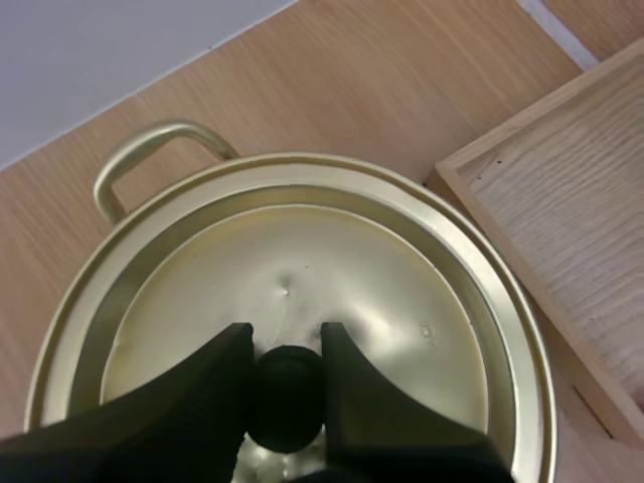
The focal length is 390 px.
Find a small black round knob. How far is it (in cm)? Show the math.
Position in the image: (287, 397)
Endpoints: (281, 452), (295, 345)
Apparent size = sqrt((295 - 281)^2 + (452 - 345)^2) = 108 px
Physical size: about 2.9 cm
Depth = focal length * physical size / apparent size = 390 * 2.9 / 108 = 10.5 cm
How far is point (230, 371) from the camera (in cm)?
9.9
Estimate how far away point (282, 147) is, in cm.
23.2
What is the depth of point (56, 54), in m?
0.197
